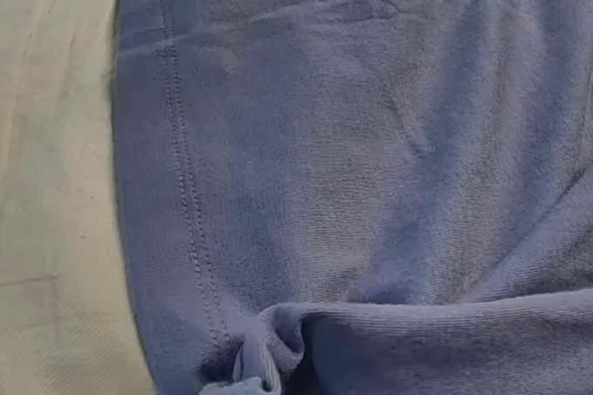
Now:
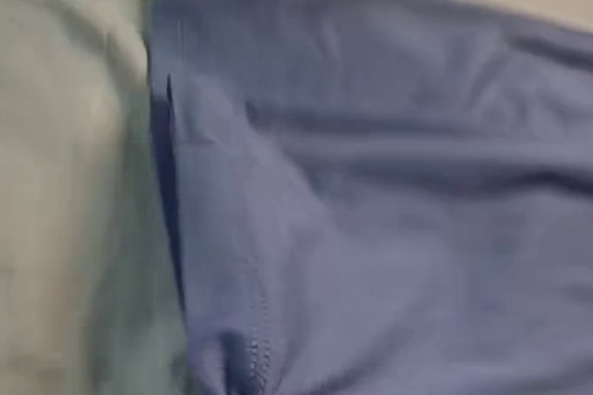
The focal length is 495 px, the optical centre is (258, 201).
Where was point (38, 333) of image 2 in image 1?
out of view
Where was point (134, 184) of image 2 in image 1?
out of view
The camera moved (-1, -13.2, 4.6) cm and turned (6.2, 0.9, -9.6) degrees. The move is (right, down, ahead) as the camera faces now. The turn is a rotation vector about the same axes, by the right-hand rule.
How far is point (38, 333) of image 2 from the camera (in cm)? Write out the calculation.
In image 1: out of view, so can't triangulate
Depth by eye ~ 15.0 cm
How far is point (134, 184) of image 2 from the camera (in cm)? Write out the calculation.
In image 1: out of view, so can't triangulate
Depth by eye ~ 18.8 cm
